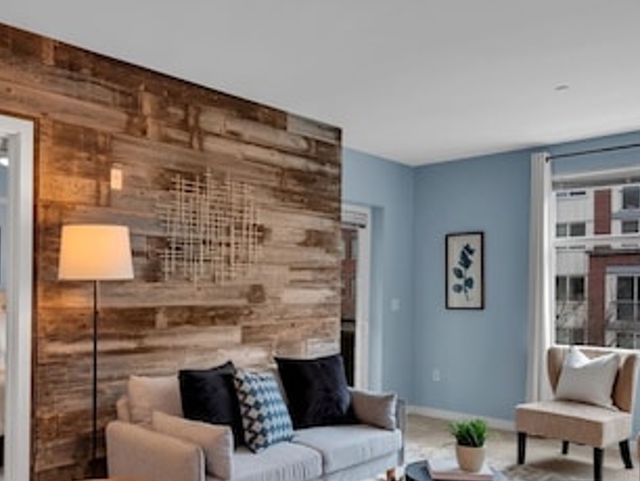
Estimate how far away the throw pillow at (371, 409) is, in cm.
390.0
